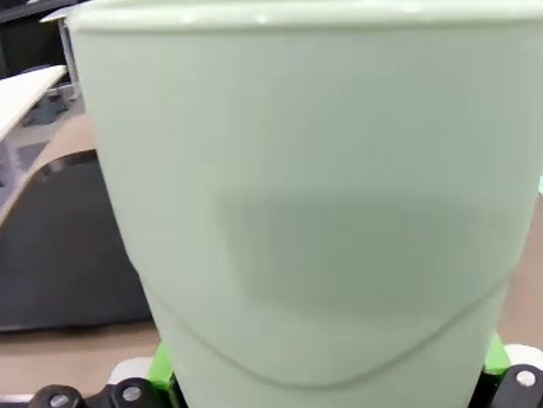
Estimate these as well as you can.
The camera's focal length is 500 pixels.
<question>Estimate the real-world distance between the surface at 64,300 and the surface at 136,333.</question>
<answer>8.3 centimeters</answer>
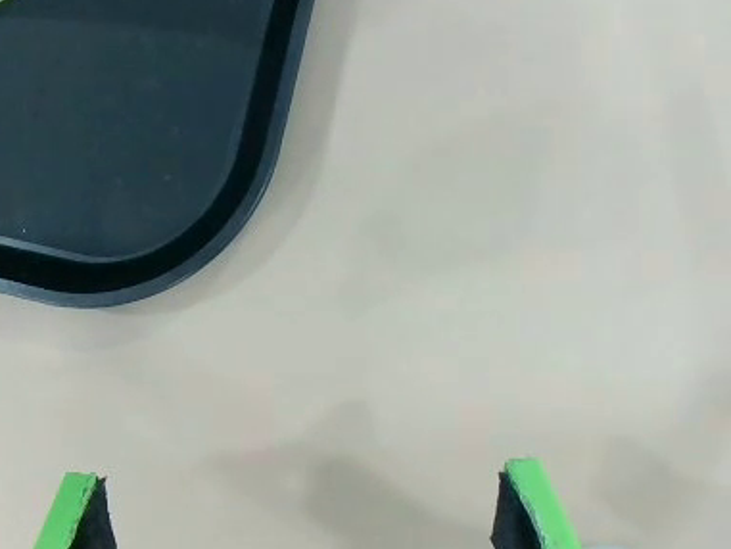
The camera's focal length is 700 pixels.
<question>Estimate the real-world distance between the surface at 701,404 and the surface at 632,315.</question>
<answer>4.0 centimeters</answer>
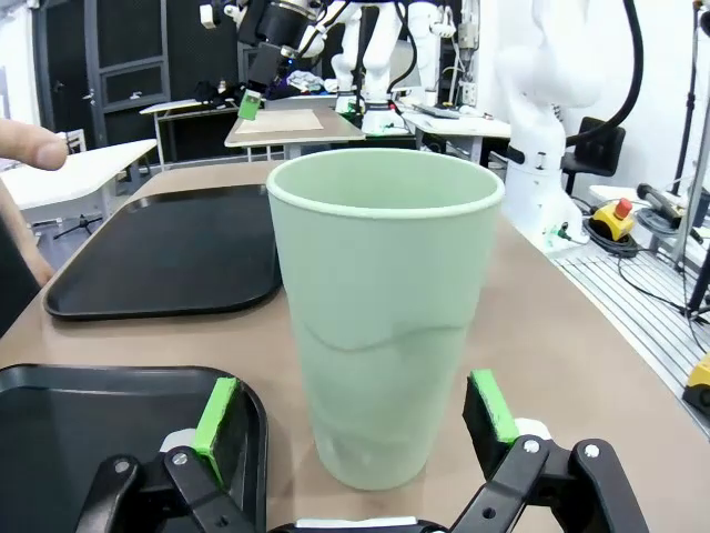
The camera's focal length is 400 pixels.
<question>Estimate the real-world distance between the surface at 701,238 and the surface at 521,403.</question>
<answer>82.8 centimeters</answer>
